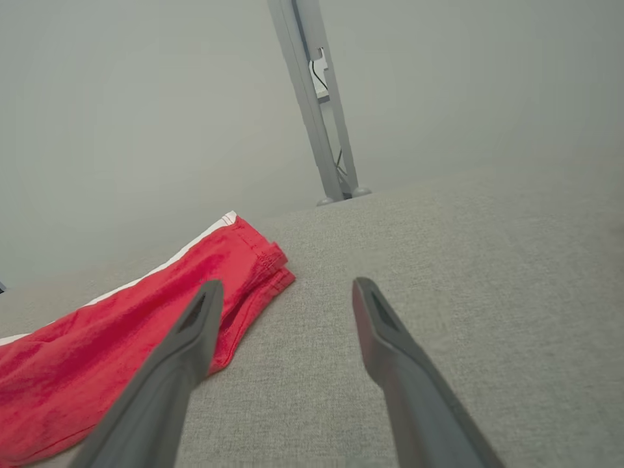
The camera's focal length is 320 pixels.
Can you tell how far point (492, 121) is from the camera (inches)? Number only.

22.6

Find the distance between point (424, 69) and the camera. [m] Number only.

0.533

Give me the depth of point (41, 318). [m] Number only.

0.352

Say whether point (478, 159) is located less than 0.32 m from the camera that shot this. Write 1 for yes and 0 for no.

0

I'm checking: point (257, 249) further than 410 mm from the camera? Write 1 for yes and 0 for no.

0

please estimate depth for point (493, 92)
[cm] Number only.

54.6

